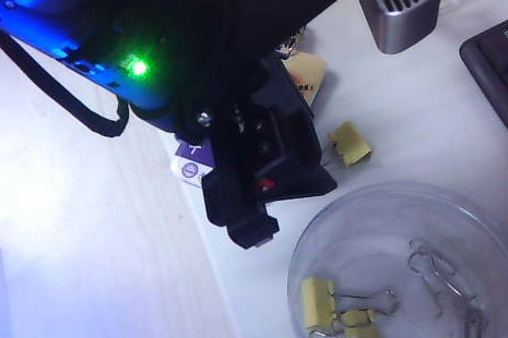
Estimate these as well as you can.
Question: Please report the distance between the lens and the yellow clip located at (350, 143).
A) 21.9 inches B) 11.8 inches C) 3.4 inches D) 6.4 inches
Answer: B)

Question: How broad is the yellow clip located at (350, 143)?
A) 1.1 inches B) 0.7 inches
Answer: B)

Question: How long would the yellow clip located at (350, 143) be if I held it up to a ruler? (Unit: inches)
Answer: 1.0 inches

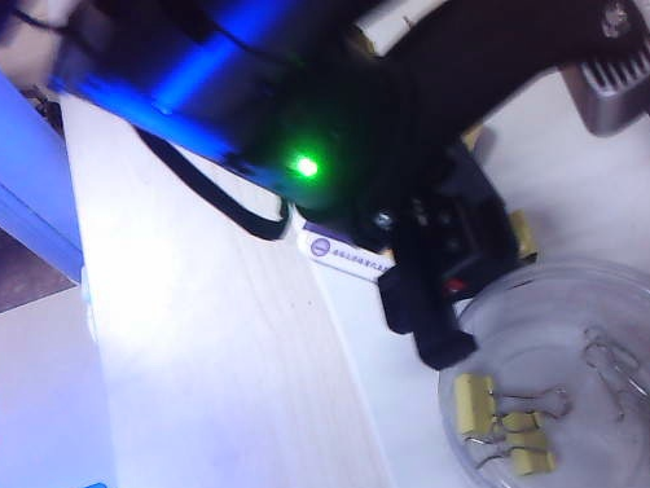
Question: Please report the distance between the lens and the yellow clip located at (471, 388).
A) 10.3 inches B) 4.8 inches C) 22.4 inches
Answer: A)

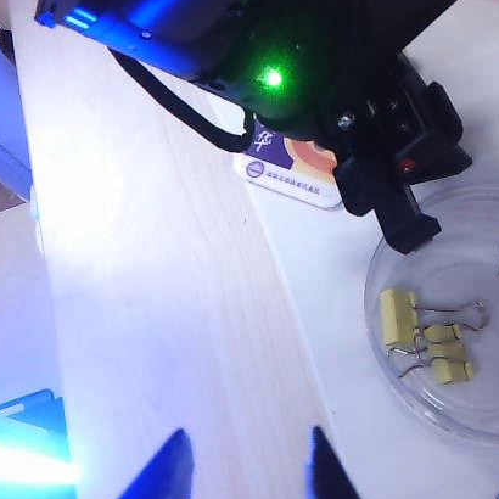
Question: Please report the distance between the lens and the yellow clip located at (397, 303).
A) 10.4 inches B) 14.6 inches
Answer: A)

